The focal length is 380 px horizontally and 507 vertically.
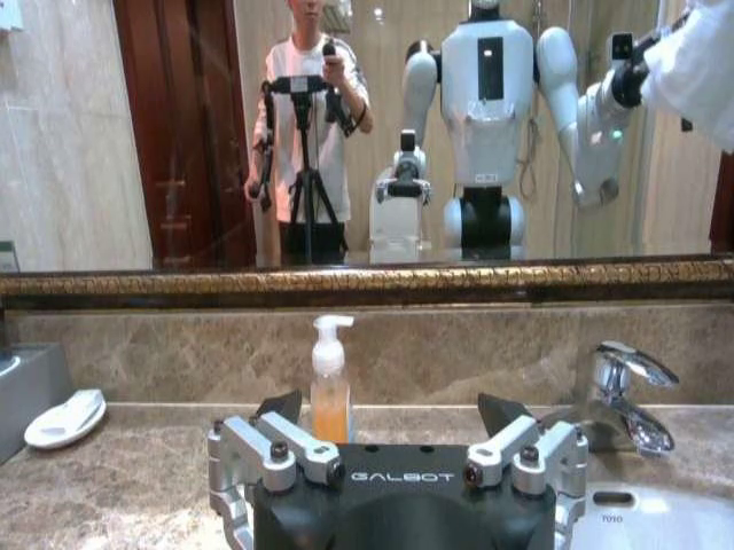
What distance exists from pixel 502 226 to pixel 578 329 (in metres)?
0.38

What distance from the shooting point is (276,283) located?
53.4cm

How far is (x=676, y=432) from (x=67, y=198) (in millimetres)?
1340

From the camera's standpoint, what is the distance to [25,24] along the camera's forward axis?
2.819ft

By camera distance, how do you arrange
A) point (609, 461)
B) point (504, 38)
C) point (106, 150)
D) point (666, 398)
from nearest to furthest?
point (609, 461) → point (666, 398) → point (504, 38) → point (106, 150)

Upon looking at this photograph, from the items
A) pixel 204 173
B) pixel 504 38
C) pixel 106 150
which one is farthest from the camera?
pixel 204 173

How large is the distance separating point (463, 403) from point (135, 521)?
0.46 m

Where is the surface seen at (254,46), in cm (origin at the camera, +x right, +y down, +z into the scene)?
(-59.0, -87.0, 186.0)

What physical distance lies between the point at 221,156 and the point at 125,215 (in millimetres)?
813

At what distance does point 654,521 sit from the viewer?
16.85 inches

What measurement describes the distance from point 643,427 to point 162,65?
210.7 cm

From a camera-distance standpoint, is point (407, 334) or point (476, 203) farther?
point (476, 203)

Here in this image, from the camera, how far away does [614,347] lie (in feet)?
1.50

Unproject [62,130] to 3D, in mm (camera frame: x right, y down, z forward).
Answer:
(-802, -288, 962)

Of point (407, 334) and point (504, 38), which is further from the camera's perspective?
point (504, 38)

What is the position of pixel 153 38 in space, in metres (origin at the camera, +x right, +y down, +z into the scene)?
(-1.045, -0.859, 1.771)

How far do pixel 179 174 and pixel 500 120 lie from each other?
165.2cm

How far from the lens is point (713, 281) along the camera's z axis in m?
0.52

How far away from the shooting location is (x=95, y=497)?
46.8 cm

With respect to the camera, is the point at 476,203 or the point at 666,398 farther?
the point at 476,203

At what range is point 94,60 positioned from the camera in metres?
1.04

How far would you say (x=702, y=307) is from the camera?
0.54 metres

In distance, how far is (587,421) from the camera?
487mm
